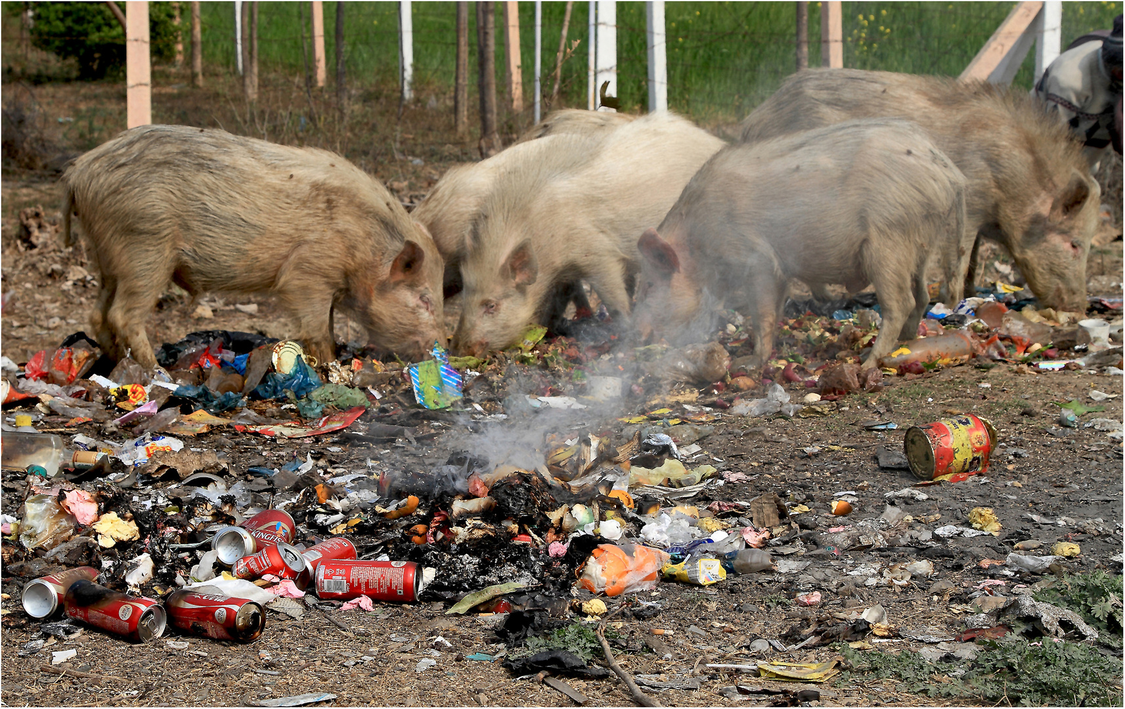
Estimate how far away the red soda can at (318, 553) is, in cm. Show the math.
Endpoints: (293, 579), (352, 543)
Physical span ≈ 29.2 cm
Apparent span = √((352 − 293)² + (579 − 543)²) = 69 px
Focal length ≈ 950 px
Distance = focal length × physical span ÷ apparent span = 950 × 29.2 ÷ 69 = 402.0 cm
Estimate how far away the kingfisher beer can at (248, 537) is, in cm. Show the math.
Endpoints: (213, 549), (292, 519)
Physical span ≈ 35.4 cm
Apparent span = √((292 − 213)² + (549 − 519)²) = 85 px
Distance = focal length × physical span ÷ apparent span = 950 × 35.4 ÷ 85 = 395.6 cm
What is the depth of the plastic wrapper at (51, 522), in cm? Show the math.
Endpoints: (21, 522), (76, 522)
Physical span ≈ 24.9 cm
Apparent span = 76 − 21 = 55 px
Distance = focal length × physical span ÷ apparent span = 950 × 24.9 ÷ 55 = 430.1 cm
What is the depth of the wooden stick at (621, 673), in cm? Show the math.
Endpoints: (598, 625), (652, 706)
Physical span ≈ 30.5 cm
Apparent span = √((652 − 598)² + (706 − 625)²) = 97 px
Distance = focal length × physical span ÷ apparent span = 950 × 30.5 ÷ 97 = 298.7 cm
